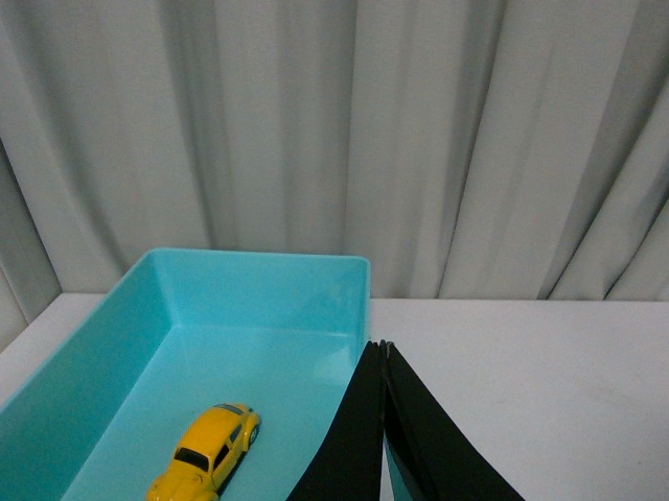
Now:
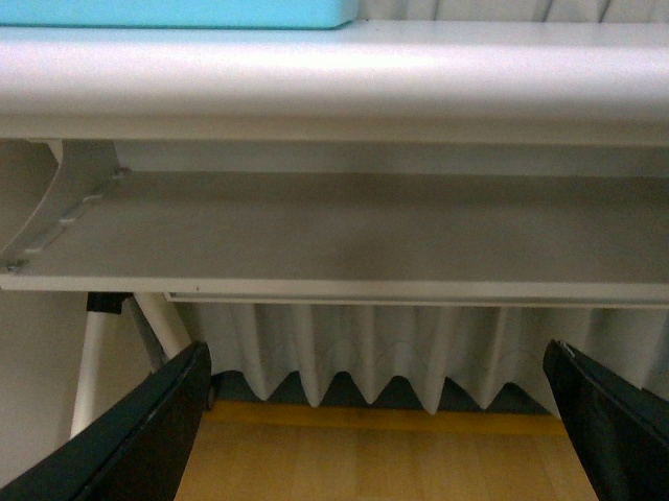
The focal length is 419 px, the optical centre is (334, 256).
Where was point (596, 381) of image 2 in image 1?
on the gripper
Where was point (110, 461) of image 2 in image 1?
on the gripper
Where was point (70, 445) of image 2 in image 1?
on the gripper
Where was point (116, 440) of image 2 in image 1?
on the gripper
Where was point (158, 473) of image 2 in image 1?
on the gripper
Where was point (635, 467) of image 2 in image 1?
on the gripper
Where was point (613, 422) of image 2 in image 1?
on the gripper
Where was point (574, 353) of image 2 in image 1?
on the gripper
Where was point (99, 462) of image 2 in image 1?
on the gripper
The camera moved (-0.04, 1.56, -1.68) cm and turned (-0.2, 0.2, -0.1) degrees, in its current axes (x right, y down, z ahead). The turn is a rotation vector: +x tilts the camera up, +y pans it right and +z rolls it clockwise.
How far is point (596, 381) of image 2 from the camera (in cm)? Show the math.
Match in image 1: it moves with the camera, so can't triangulate
Estimated depth ≈ 8.2 cm
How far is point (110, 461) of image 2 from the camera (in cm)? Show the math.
Match in image 1: it moves with the camera, so can't triangulate
Estimated depth ≈ 6.4 cm
